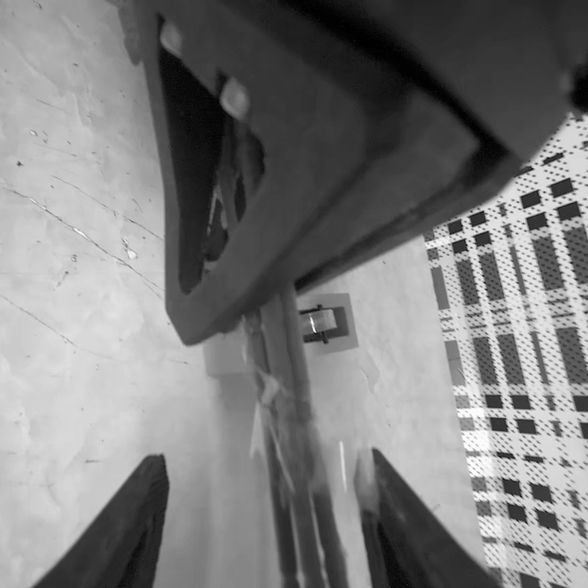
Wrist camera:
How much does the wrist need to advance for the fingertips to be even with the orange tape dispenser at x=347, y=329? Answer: Approx. 172 millimetres.
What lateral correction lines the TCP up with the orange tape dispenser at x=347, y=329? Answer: 72 millimetres to the right or so.
